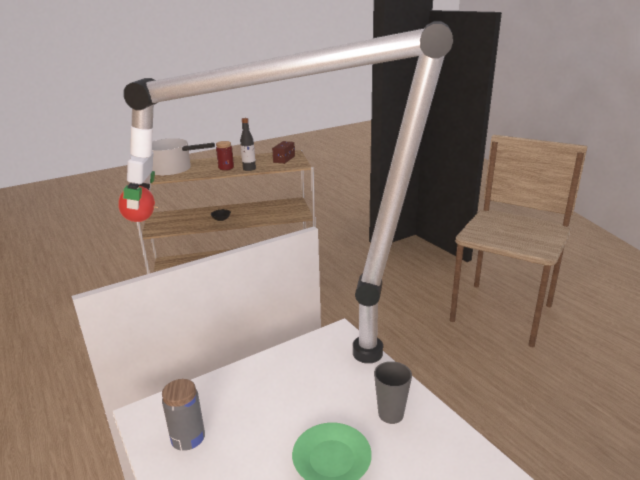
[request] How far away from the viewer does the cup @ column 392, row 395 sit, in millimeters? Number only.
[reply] 1000
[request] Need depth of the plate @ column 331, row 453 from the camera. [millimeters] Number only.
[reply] 979
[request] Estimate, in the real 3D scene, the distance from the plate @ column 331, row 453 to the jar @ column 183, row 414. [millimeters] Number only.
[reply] 292
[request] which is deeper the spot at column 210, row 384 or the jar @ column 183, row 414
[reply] spot at column 210, row 384
